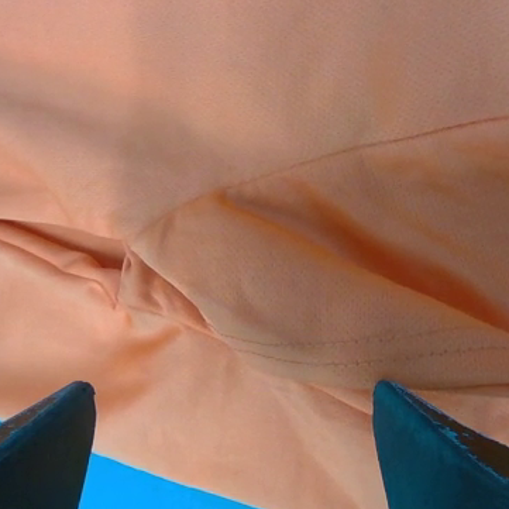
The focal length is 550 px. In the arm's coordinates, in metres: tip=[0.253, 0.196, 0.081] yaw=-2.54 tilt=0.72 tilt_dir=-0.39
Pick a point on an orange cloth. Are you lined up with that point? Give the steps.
Orange cloth: at (233, 200)
Going straight down, the gripper lands at: (274, 358)
Error right in the image ~ -0.027 m
Error up in the image ~ 0.045 m
Image right, in the arm's axes = (cos(yaw), sin(yaw)) = (cos(-2.54), sin(-2.54)) = (-0.824, -0.566)
Image up, in the arm's axes = (-sin(yaw), cos(yaw)) = (0.566, -0.824)
Move = error right * image right + error up * image up = -0.027 * (-0.824, -0.566) + 0.045 * (0.566, -0.824) = (0.048, -0.022) m
Target = tip + move = (0.253, 0.196) + (0.048, -0.022) = (0.301, 0.174) m
Length of the move = sqrt(0.048**2 + (-0.022)**2) = 0.053 m
Lined up (within 0.02 m)? 0.053 >= 0.02, so no
